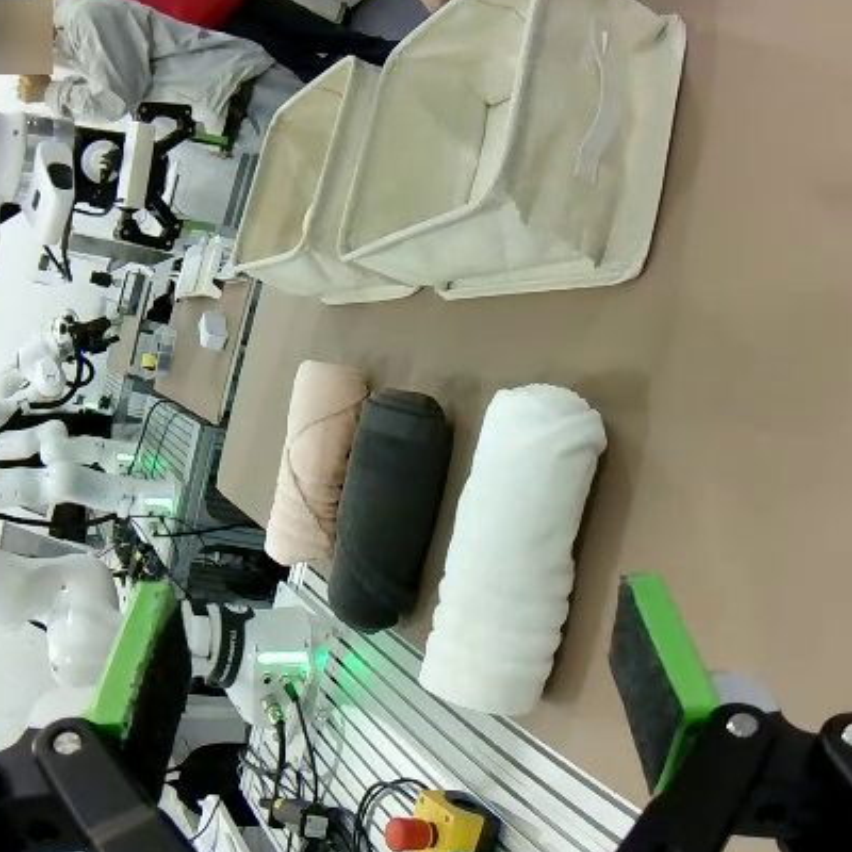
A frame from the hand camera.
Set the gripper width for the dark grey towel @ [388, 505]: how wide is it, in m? 0.083m
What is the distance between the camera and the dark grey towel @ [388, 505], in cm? 63.3cm
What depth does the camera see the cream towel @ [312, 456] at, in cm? 79.7cm
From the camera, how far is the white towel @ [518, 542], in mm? 470mm
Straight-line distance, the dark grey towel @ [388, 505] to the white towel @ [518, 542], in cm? 18.4cm
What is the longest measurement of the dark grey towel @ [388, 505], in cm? 21.1cm
